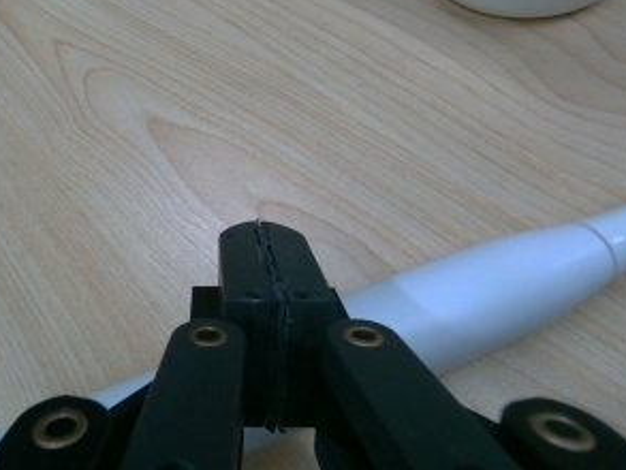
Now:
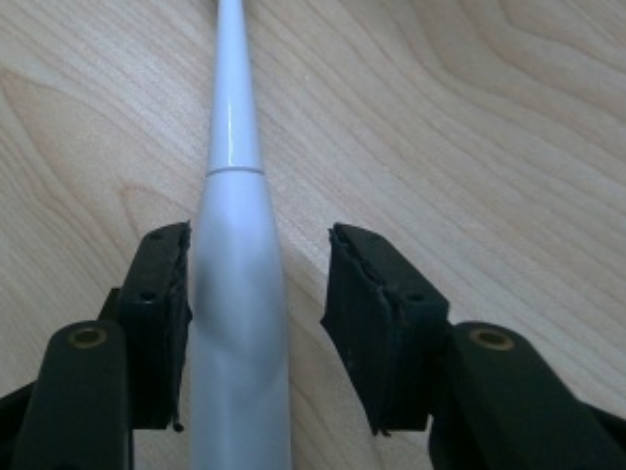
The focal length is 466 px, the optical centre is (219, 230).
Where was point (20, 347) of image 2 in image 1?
[154, 349]
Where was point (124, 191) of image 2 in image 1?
[260, 206]
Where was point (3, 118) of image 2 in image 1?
[150, 153]
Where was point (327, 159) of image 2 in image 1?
[457, 173]
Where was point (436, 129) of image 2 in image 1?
[565, 145]
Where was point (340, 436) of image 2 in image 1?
hidden
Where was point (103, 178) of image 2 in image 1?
[240, 196]
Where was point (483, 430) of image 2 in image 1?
on the gripper
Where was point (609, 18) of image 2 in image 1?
out of view
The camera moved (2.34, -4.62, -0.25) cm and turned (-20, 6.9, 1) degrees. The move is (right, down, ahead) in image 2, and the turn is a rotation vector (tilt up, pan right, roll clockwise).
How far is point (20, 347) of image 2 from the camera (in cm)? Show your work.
In image 1: (154, 349)
Lens distortion: small
Corrected for the turn = (154, 349) rotated by (20, -6.9, -1) degrees = (98, 186)
Disparity in y = 186 − 347 = -161 px
Pixels from centre = 186 − 230 = -44 px
Depth = (focal length × move down − pixels from centre × move ahead) / disparity = (466 × (-4.62) − (-44) × (-0.25)) / (-161) = (-2152.92 − 11) / (-161) = -2163.92 / (-161) = 13.4 cm
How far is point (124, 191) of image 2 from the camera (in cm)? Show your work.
In image 1: (260, 206)
Lens distortion: small
Corrected for the turn = (260, 206) rotated by (20, -6.9, -1) degrees = (202, 33)
Disparity in y = 33 − 191 = -158 px
Pixels from centre = 33 − 230 = -197 px
Depth = (focal length × move down − pixels from centre × move ahead) / disparity = (466 × (-4.62) − (-197) × (-0.25)) / (-158) = (-2152.92 − 49.25) / (-158) = -2202.17 / (-158) = 13.9 cm
